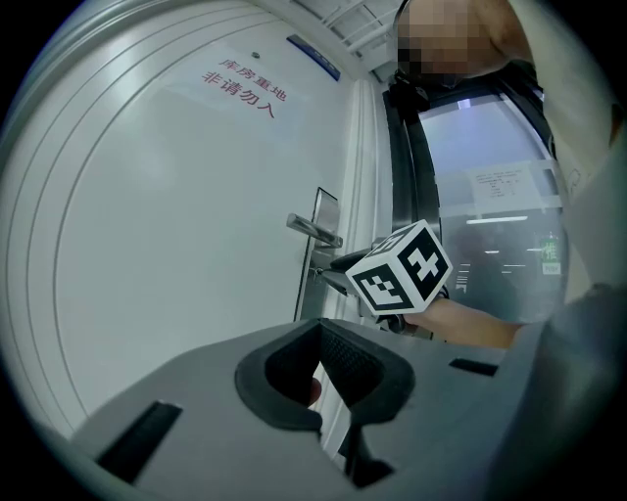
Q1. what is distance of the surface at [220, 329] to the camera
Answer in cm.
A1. 19.9 cm.

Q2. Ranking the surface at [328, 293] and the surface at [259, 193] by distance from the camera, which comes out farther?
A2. The surface at [328, 293].

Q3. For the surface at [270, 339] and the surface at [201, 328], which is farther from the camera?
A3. The surface at [201, 328].

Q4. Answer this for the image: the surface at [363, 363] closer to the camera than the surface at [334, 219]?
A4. Yes.

